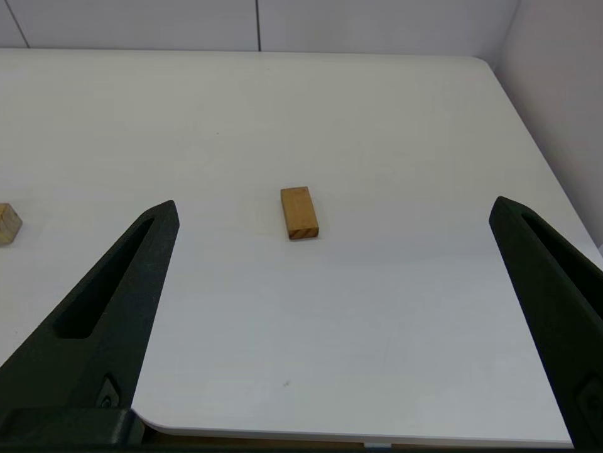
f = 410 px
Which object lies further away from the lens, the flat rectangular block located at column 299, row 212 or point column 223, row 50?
point column 223, row 50
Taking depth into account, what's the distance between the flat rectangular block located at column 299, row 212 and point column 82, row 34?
54 centimetres
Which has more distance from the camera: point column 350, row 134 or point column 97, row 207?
point column 350, row 134
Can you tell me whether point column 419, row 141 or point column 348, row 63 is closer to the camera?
point column 419, row 141
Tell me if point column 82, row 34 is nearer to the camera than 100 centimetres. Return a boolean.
true
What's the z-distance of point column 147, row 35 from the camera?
66 centimetres
